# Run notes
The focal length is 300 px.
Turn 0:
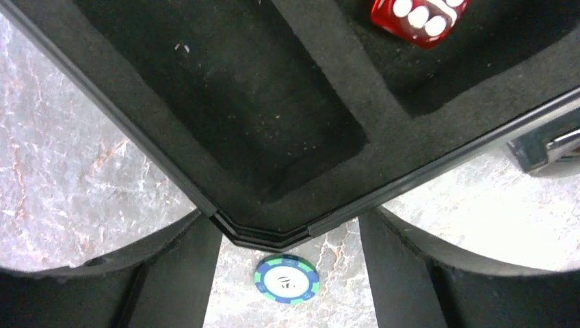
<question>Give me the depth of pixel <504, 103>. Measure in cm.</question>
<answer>From where the picture was taken, pixel <504, 103> is about 7.1 centimetres away.</answer>
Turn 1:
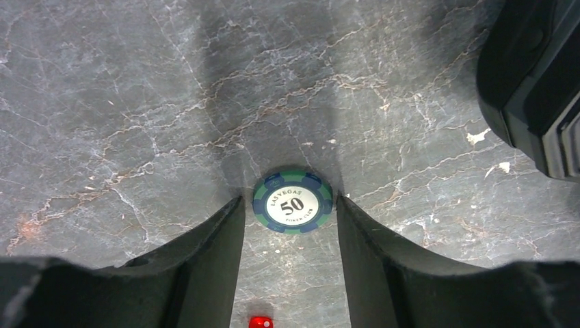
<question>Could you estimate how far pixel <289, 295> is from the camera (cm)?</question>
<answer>From the viewpoint of this photo, pixel <289, 295> is 19.7 centimetres away.</answer>
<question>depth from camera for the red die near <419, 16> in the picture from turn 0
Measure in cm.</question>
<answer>The red die near <419, 16> in the picture from turn 0 has a depth from the camera of 6.8 centimetres.</answer>
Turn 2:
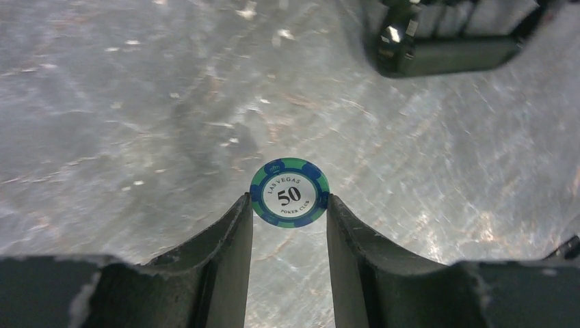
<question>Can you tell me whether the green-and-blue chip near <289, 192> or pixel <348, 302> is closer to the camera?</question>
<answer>From the camera's viewpoint, the closer of the green-and-blue chip near <289, 192> and pixel <348, 302> is pixel <348, 302>.</answer>
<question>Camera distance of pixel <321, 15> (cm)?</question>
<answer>The depth of pixel <321, 15> is 18.5 centimetres.</answer>
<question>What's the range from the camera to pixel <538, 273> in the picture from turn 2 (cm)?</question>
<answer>Measured from the camera, pixel <538, 273> in the picture from turn 2 is 3.2 centimetres away.</answer>
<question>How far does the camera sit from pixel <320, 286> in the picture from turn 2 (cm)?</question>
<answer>Relative to the camera, pixel <320, 286> in the picture from turn 2 sits at a depth of 23.7 centimetres.</answer>
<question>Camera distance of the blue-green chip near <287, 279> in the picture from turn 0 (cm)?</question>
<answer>The estimated depth of the blue-green chip near <287, 279> in the picture from turn 0 from the camera is 17.9 centimetres.</answer>
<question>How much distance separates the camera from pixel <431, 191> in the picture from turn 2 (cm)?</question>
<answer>The camera sees pixel <431, 191> in the picture from turn 2 at a depth of 25.3 centimetres.</answer>
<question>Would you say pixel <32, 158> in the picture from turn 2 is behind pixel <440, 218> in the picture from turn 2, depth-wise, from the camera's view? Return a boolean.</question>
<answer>false</answer>
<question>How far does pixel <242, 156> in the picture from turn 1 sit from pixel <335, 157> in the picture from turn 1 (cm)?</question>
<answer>A straight line from pixel <335, 157> in the picture from turn 1 to pixel <242, 156> in the picture from turn 1 would be 4.2 centimetres long.</answer>
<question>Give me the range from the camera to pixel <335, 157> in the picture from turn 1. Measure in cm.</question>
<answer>Relative to the camera, pixel <335, 157> in the picture from turn 1 sits at a depth of 13.5 centimetres.</answer>
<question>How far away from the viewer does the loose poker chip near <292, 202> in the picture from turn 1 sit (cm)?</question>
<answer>The depth at the loose poker chip near <292, 202> in the picture from turn 1 is 14.7 centimetres.</answer>
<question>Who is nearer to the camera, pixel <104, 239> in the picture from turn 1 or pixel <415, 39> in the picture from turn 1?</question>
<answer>Comparing pixel <104, 239> in the picture from turn 1 and pixel <415, 39> in the picture from turn 1, the smaller distance from the camera belongs to pixel <415, 39> in the picture from turn 1.</answer>
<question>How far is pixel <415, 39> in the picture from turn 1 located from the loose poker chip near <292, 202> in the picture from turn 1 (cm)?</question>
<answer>The Euclidean distance from pixel <415, 39> in the picture from turn 1 to the loose poker chip near <292, 202> in the picture from turn 1 measures 8.8 centimetres.</answer>
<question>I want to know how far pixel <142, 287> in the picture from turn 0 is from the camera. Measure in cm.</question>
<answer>Measured from the camera, pixel <142, 287> in the picture from turn 0 is 6.7 centimetres away.</answer>
